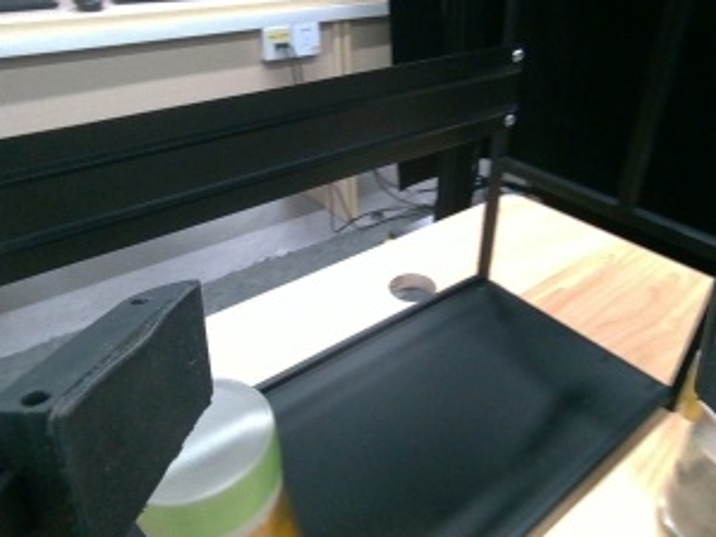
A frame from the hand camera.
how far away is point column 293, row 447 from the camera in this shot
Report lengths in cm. 35.3 cm
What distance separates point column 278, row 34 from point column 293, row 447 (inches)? 53.0 in
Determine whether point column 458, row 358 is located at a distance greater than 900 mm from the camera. nope
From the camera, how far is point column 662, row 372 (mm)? 406 mm
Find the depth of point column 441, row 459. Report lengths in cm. 33.7 cm
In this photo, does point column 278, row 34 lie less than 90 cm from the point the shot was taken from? nope
